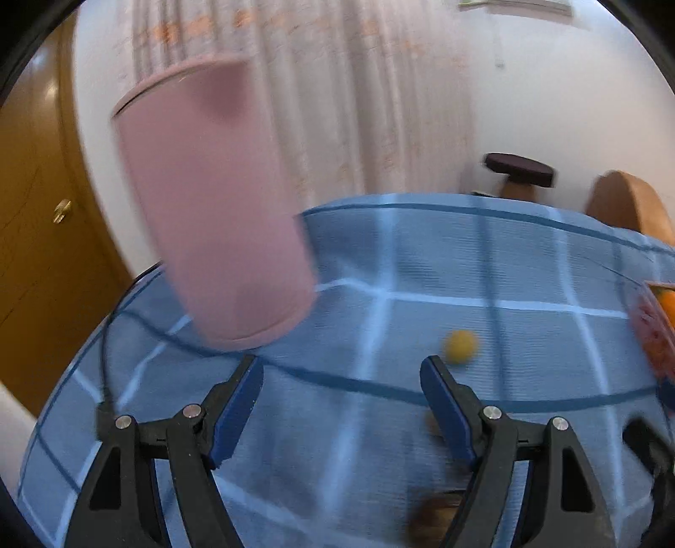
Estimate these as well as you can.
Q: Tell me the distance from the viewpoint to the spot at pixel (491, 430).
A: 6.1 cm
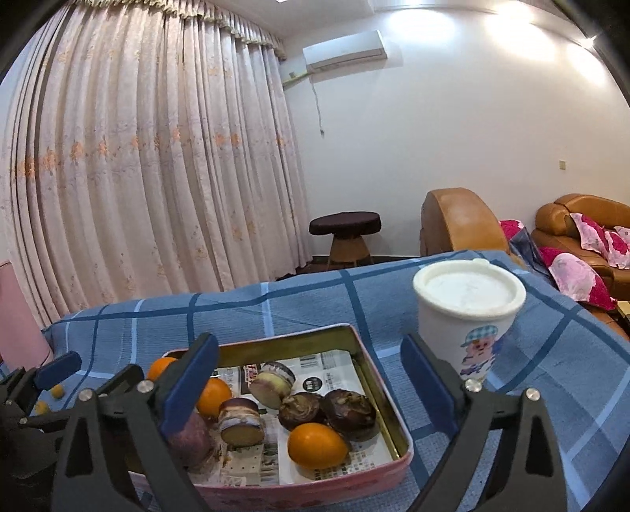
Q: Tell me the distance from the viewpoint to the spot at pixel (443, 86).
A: 146.2 cm
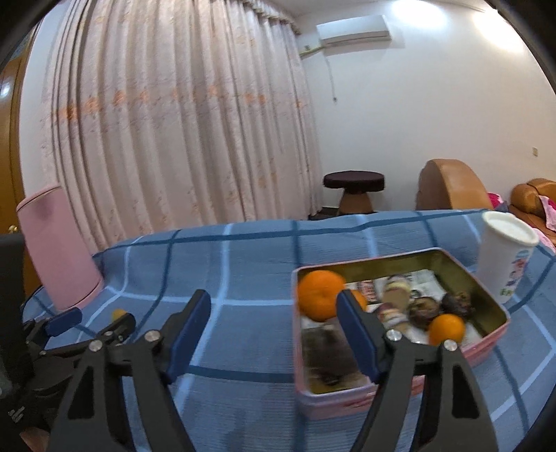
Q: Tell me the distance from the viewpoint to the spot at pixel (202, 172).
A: 121.2 cm
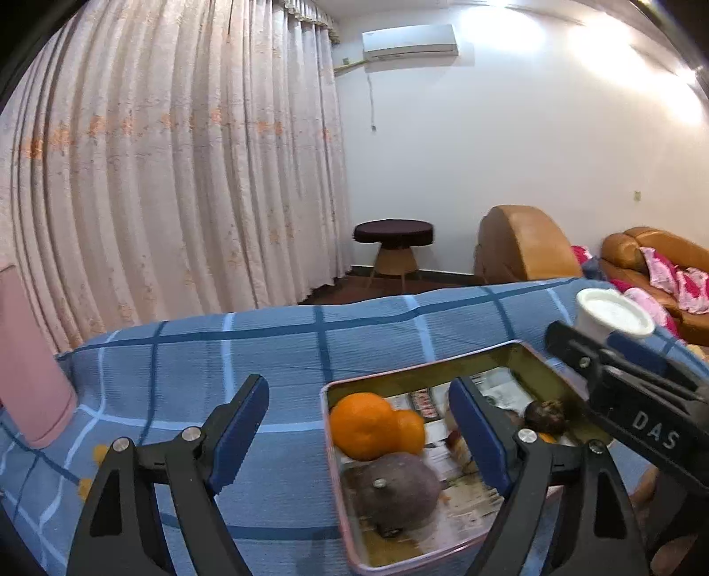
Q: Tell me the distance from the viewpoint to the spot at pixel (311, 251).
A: 201.3 cm
